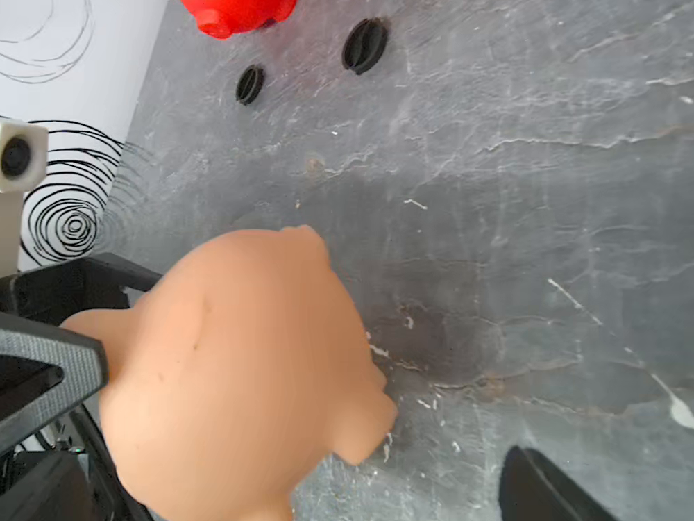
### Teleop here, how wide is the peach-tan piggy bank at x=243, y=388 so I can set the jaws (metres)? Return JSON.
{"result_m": 0.10}

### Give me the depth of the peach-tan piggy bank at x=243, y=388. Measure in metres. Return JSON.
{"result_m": 0.16}

